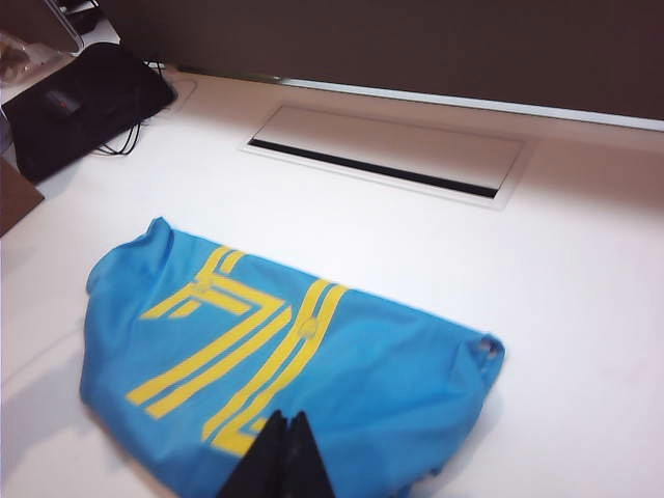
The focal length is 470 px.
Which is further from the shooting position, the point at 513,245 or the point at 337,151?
the point at 337,151

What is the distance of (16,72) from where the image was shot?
112.6cm

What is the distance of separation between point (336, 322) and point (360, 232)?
120 millimetres

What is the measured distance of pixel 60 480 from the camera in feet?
1.460

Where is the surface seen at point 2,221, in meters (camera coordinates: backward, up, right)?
(-0.729, 0.040, -0.517)

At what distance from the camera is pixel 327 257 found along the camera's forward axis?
1.719ft

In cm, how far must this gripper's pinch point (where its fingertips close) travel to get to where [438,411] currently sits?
28.5

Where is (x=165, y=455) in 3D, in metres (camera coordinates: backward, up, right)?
(-0.384, -0.169, -0.140)

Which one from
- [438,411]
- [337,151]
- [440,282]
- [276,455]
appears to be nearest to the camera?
[276,455]

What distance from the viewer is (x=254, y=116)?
2.457ft

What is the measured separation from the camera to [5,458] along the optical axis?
1.569 ft

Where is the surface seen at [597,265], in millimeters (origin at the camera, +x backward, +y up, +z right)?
(-430, -16, 235)

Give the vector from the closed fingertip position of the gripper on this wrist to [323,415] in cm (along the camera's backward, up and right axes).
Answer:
(-28.4, -9.8, -0.3)

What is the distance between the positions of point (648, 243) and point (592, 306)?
0.281 feet

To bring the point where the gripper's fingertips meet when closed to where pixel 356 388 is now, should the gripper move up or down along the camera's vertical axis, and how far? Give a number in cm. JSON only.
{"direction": "down", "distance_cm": 8.1}

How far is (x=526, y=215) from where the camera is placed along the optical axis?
485 mm

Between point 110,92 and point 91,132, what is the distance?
10.5 centimetres

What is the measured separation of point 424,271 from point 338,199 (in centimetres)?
15.6

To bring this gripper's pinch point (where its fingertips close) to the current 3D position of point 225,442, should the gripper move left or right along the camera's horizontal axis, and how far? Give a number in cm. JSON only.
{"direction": "left", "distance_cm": 7.8}

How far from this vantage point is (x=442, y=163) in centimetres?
56.4

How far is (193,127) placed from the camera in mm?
781

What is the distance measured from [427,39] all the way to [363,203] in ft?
0.661

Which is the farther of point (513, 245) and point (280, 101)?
point (280, 101)

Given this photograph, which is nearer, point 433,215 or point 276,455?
point 276,455

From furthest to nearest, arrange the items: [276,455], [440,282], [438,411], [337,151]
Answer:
[337,151], [440,282], [438,411], [276,455]

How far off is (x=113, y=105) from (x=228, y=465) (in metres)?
0.742

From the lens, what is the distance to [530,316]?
16.42 inches
